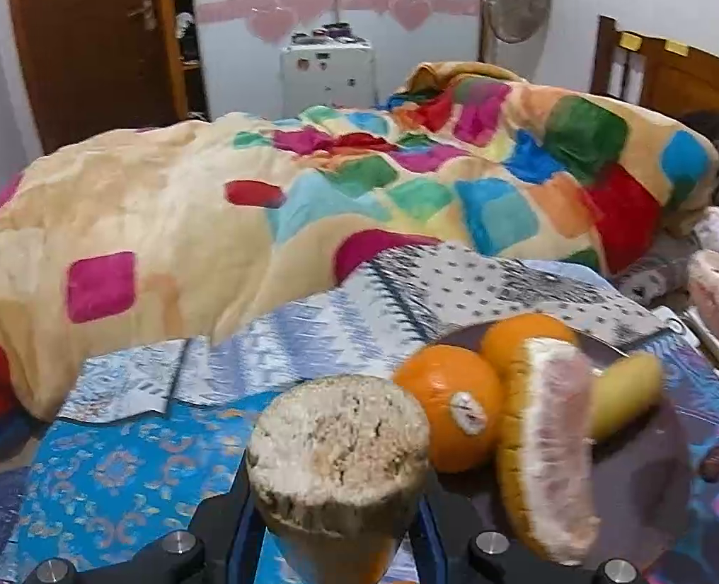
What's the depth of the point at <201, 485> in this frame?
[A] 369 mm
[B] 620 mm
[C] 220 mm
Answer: C
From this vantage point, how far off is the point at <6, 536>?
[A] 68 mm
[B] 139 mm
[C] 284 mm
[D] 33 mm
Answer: C
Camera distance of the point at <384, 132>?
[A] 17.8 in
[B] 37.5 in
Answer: B
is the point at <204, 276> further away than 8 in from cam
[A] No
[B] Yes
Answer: B
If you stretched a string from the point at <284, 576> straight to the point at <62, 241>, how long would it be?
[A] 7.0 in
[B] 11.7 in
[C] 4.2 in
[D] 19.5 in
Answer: D
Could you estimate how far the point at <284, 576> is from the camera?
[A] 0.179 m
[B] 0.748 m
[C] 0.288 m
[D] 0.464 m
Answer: A
